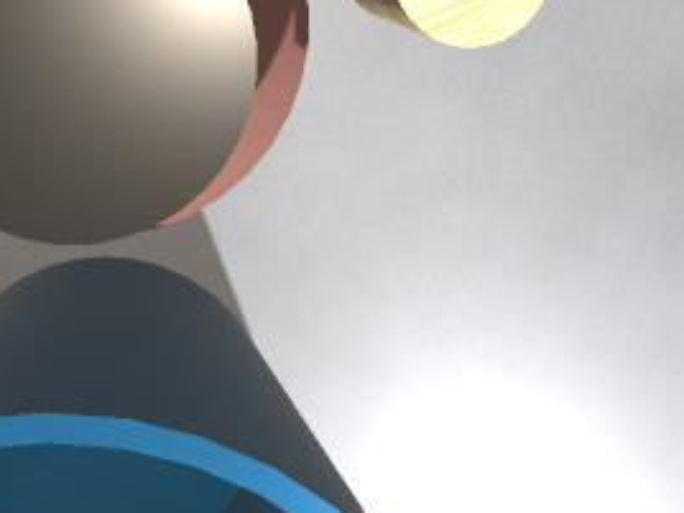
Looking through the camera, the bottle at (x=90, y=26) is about 95 mm away.
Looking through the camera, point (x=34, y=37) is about 95 mm away.
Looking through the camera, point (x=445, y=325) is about 233 mm away.
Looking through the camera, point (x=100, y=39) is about 96 mm away.
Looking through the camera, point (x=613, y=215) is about 232 mm away.
